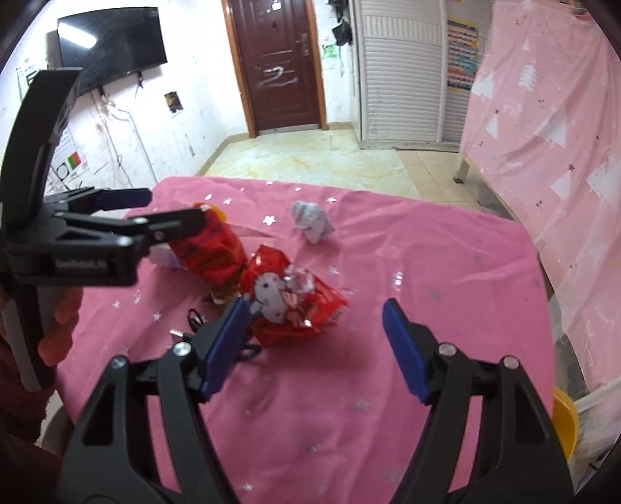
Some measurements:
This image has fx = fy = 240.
estimated depth of the surface at 222,226 ... 0.19 metres
the surface at 360,114 depth ... 1.78 metres
the surface at 309,78 rearward offset from the surface at 452,405 ... 2.02 metres
the surface at 223,272 range from camera ... 0.17 metres
the surface at 202,71 range from camera ... 1.77 metres
